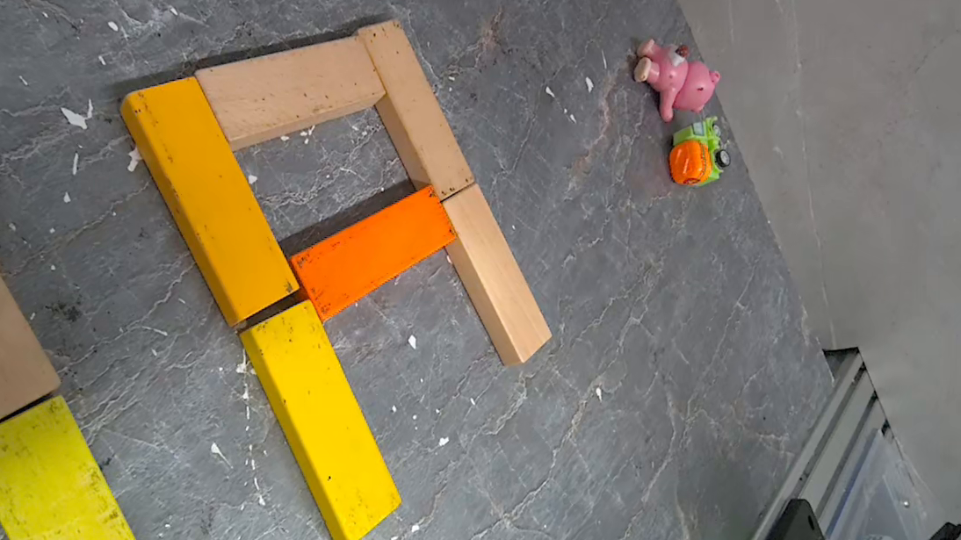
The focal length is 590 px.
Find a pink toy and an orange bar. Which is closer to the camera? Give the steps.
Pink toy: at (683, 80), depth: about 44.7 cm
Orange bar: at (402, 234), depth: about 28.0 cm
Comparison: 28.0 < 44.7
Closer to the camera: orange bar
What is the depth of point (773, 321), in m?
0.500
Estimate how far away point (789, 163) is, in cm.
57.2
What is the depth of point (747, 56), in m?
0.565
